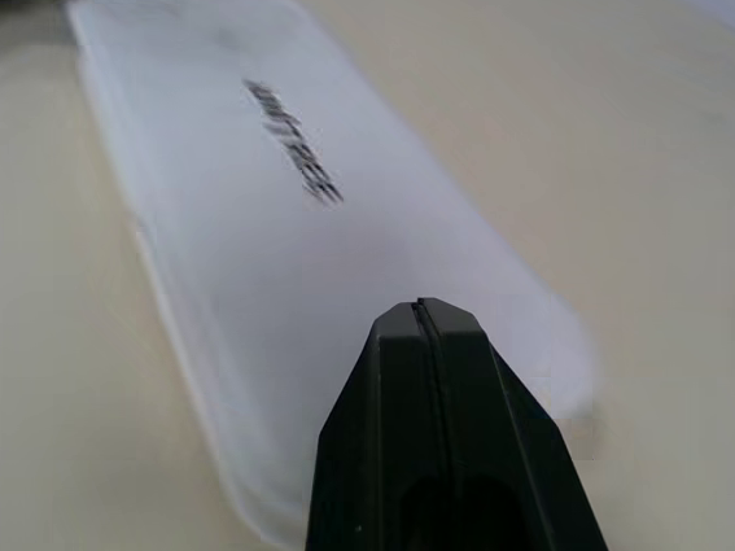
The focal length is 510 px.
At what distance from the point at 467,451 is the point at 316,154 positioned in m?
0.104

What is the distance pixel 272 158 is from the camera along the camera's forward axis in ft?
0.457

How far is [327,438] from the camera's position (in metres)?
0.065

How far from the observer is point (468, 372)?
6.6 centimetres

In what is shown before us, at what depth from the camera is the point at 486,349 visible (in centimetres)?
7.0

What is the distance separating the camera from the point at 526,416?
6.4 cm

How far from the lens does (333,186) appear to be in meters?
0.136

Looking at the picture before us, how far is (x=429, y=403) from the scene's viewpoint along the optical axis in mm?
63

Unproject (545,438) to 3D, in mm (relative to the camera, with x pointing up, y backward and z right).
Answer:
(-20, -61, 22)

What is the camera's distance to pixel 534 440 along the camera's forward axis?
2.41 inches

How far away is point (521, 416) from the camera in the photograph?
6.3 centimetres

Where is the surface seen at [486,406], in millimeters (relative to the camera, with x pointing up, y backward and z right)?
(-16, -63, 15)

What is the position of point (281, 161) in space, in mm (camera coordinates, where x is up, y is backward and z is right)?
(31, -139, -23)

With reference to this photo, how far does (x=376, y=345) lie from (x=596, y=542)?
3.4 cm
